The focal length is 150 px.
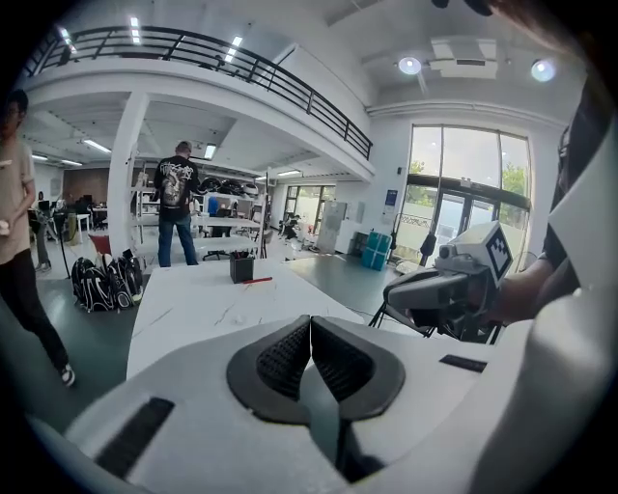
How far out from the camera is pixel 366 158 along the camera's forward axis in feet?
13.447

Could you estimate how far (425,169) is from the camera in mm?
3242

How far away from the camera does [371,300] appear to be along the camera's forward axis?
2.064 m

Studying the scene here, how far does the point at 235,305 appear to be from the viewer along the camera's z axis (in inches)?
18.32

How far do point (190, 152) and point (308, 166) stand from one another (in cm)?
399.6

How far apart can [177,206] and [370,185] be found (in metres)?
4.784

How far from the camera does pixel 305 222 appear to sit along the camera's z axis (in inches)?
249.46

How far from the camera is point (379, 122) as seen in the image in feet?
12.218

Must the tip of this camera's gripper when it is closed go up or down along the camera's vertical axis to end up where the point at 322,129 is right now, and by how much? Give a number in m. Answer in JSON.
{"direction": "up", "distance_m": 2.315}

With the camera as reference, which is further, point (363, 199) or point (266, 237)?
point (363, 199)

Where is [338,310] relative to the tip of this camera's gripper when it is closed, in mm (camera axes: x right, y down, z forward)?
(111, 201, 429)

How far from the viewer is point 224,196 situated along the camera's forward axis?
1915mm

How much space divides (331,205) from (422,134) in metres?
3.746

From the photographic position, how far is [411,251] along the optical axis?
3.682 m

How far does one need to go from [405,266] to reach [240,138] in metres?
4.125

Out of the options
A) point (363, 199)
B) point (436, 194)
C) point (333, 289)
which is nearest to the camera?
point (333, 289)

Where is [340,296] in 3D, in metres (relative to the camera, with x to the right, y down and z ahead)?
(0.477, 0.756, 2.058)

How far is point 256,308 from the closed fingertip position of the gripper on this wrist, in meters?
0.447

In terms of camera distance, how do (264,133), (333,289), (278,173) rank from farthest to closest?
(278,173) → (264,133) → (333,289)

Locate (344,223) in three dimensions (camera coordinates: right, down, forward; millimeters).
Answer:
(1162, -713, 4578)

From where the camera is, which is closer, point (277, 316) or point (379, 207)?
point (277, 316)

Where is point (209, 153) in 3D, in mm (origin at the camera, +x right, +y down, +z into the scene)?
(-2453, -2281, 2865)

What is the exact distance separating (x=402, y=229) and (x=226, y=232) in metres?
4.639

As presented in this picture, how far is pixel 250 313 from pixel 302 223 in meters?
5.954

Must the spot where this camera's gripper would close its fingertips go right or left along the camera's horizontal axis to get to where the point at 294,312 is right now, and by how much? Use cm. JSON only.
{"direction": "left", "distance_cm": 5.8}

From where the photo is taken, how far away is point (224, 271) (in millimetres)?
675
